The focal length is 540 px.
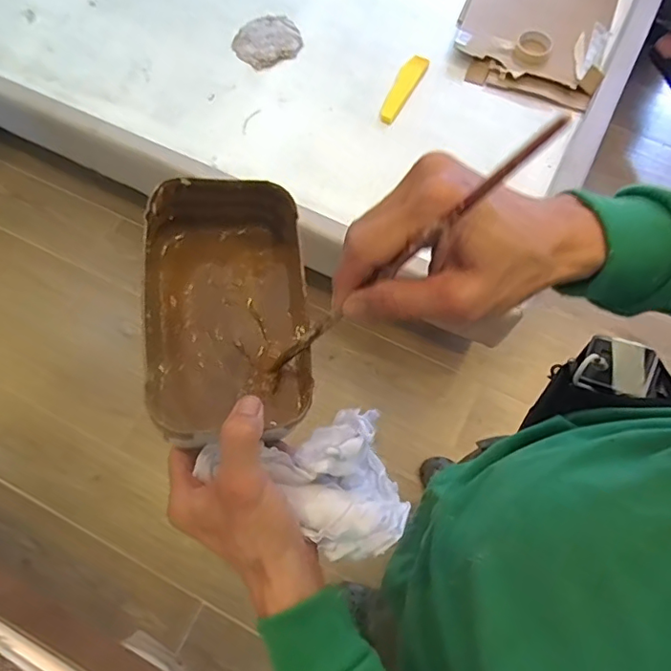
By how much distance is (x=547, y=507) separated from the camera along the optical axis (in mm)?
353

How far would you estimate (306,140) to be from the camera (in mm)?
1328

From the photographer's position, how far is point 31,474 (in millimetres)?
1422

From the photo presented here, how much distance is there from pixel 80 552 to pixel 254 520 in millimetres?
1259

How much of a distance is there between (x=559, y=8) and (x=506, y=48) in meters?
0.273

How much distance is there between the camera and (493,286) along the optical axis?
252 millimetres

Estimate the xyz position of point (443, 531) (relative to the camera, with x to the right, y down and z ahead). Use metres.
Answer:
(0.085, 0.154, 0.420)

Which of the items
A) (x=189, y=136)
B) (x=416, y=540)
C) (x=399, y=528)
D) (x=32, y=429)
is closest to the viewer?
(x=399, y=528)

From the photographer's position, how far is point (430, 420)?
1.447m

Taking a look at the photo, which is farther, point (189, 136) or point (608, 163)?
point (608, 163)

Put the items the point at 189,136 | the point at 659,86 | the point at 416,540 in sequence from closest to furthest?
the point at 416,540 < the point at 189,136 < the point at 659,86

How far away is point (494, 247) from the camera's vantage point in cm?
24.6

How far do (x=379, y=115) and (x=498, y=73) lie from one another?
33.5cm

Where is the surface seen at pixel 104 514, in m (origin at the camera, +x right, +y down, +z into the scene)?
(-0.593, 0.461, 1.379)

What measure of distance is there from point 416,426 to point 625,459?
3.580ft

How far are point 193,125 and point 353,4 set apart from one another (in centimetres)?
66.4

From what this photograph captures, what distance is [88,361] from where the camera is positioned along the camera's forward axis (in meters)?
1.518

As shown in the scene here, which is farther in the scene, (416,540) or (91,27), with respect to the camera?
(91,27)

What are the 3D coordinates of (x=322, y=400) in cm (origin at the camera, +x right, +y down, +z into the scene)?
(-3.3, 17.1, 140.0)

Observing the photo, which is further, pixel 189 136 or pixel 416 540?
pixel 189 136

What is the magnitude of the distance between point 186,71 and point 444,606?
1.427m

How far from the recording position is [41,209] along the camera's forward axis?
166.4 cm

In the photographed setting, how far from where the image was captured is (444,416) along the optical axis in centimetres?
144.8
